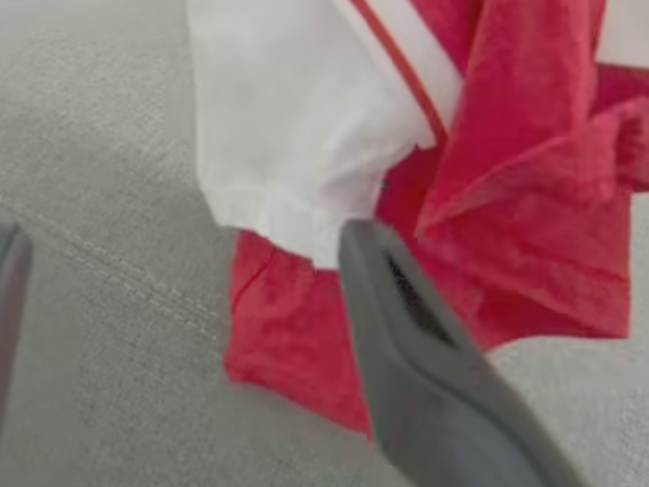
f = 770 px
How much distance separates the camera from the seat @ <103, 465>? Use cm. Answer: 34.2 cm
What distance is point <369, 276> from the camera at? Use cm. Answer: 9.8 cm
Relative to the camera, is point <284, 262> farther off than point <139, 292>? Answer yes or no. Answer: no
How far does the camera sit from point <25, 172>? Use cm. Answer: 35.6 cm
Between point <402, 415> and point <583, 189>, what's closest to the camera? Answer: point <402, 415>
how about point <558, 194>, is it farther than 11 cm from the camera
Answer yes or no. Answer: yes
